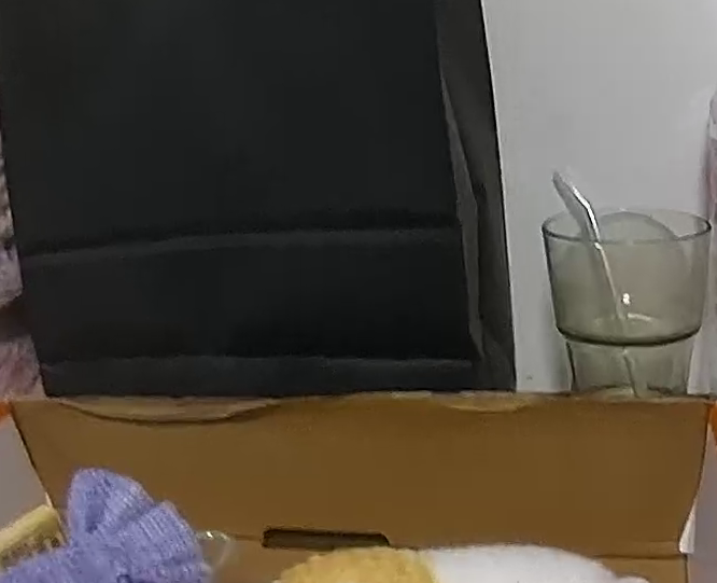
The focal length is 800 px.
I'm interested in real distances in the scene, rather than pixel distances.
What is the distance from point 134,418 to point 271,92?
0.158m

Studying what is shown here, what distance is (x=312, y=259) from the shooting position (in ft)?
1.211

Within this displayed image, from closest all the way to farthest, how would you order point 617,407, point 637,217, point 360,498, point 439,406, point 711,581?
point 711,581 → point 617,407 → point 439,406 → point 360,498 → point 637,217

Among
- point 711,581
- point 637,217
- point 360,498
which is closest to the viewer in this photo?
point 711,581

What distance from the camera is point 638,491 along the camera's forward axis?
286mm

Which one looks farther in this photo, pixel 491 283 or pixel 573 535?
pixel 491 283

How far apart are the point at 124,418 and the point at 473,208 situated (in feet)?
0.595

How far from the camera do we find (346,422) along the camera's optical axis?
1.034ft

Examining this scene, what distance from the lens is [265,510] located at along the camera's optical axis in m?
0.343

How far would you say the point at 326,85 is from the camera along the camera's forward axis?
34.3cm

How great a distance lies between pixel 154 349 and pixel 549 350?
0.723 feet

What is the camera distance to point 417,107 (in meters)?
0.327

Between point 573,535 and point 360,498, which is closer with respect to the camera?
point 573,535

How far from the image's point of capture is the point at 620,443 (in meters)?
0.283

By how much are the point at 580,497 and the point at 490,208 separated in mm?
154

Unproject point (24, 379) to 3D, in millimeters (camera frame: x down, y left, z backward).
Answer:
(49, 218, -490)

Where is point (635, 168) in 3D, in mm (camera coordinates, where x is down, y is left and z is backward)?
(-72, -150, -423)

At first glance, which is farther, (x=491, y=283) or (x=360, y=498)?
(x=491, y=283)

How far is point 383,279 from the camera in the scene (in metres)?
0.358

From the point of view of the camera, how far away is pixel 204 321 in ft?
1.321

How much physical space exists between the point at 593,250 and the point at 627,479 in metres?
0.121

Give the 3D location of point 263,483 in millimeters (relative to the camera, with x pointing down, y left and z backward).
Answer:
(82, 42, -338)

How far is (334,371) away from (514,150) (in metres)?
0.163
